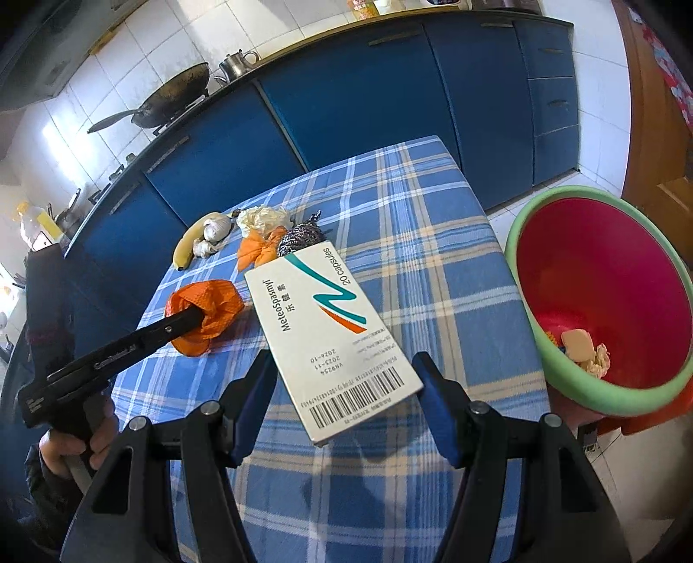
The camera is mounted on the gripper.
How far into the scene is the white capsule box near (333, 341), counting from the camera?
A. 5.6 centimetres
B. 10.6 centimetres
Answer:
B
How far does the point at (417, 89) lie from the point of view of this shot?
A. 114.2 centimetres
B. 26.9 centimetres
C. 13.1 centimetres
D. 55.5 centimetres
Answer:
D
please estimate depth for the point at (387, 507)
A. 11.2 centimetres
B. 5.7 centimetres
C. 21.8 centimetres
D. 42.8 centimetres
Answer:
A
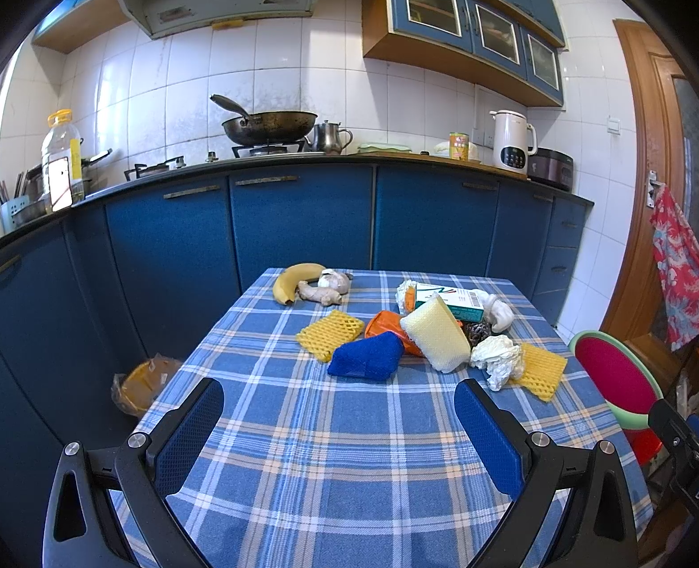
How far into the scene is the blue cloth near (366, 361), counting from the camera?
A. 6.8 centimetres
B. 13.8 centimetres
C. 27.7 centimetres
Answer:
C
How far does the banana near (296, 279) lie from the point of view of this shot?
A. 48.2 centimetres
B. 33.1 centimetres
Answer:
A
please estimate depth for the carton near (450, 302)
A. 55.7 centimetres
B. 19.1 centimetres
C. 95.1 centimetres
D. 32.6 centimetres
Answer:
D
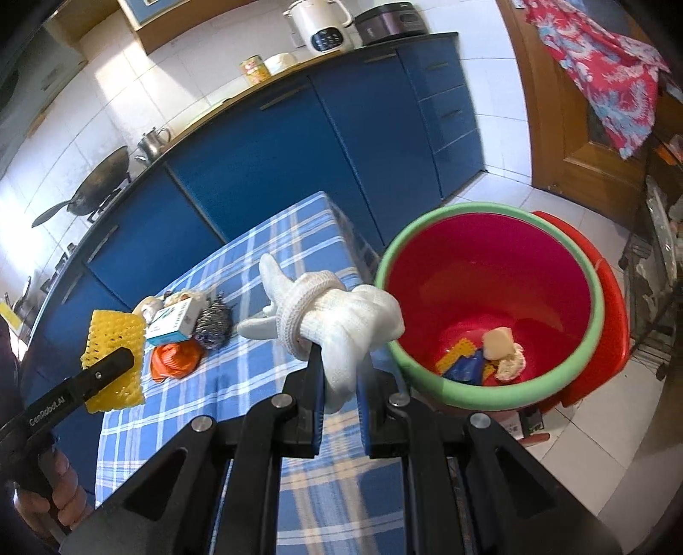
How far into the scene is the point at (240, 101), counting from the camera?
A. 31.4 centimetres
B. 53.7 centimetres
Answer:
B
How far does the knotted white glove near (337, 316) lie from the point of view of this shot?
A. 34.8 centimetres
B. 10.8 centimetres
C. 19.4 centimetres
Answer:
B
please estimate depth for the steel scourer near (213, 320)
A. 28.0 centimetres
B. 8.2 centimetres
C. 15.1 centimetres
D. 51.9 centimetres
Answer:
A
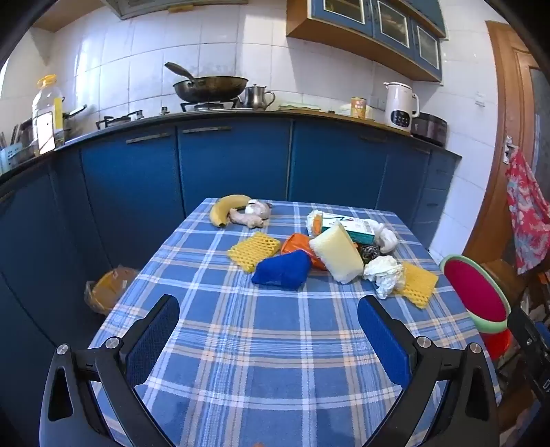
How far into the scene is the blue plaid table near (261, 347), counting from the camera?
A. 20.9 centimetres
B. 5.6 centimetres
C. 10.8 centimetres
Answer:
A
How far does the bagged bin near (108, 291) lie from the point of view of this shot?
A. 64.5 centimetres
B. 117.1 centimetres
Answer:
A
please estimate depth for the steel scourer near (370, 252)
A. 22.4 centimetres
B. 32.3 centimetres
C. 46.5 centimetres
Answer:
B
